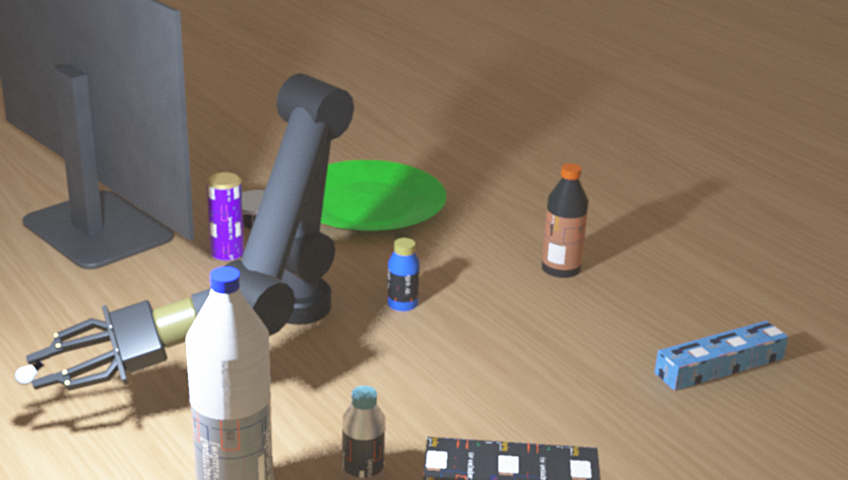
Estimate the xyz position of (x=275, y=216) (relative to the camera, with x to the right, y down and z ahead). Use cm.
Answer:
(-18.9, -3.0, 155.3)

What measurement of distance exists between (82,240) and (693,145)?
1.17m

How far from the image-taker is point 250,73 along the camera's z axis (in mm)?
2623

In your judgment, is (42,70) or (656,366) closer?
(656,366)

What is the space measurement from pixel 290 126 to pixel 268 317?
282 millimetres

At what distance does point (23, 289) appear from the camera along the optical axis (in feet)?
5.99

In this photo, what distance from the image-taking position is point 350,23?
293.1cm

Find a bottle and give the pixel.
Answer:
(363,437)

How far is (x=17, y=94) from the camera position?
6.711 feet

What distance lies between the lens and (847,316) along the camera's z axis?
184.3cm

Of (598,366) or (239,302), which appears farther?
(598,366)

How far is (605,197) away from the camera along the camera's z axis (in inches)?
85.20

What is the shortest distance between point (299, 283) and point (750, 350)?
0.64 meters

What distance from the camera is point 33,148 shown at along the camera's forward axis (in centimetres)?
225.6

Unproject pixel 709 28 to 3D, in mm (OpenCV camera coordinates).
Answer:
(699, -518, 2994)

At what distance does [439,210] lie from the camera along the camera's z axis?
2.05m

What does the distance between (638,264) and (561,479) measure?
647 millimetres

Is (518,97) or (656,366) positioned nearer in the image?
(656,366)

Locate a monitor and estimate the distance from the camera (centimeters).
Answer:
[102,120], 185.0 centimeters
